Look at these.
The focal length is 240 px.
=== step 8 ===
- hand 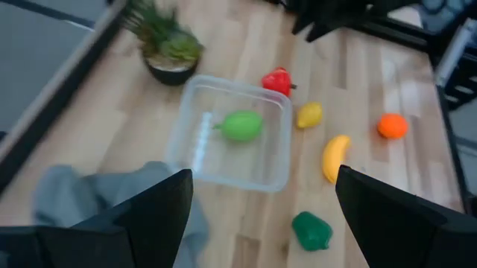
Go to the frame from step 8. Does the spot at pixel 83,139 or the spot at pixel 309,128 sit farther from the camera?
the spot at pixel 309,128
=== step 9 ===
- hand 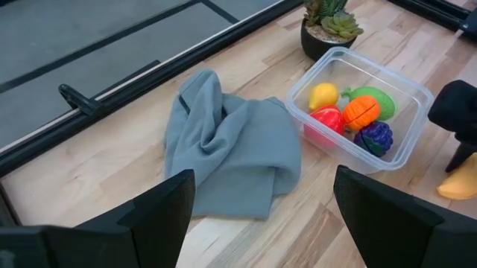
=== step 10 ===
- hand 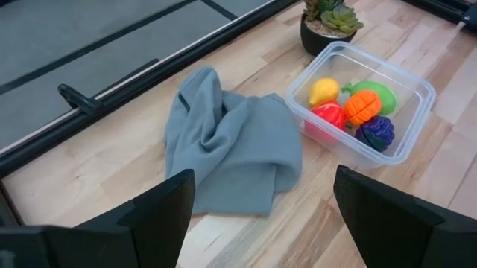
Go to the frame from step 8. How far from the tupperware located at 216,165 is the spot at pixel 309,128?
0.194 m
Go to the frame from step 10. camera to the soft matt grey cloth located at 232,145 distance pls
0.295 m
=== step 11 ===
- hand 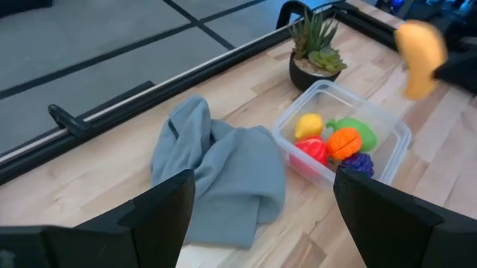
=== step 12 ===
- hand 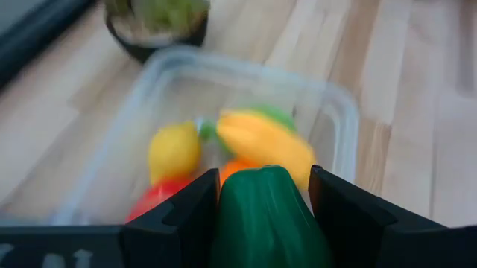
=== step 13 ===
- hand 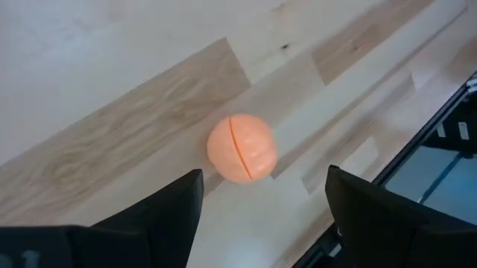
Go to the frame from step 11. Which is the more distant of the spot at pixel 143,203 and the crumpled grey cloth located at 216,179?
the crumpled grey cloth located at 216,179
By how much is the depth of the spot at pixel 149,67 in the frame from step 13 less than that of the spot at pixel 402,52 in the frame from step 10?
0.319 m
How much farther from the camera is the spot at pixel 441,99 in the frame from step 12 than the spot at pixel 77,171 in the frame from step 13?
0.117 m
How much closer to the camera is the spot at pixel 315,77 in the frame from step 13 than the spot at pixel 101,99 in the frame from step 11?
1.251 m
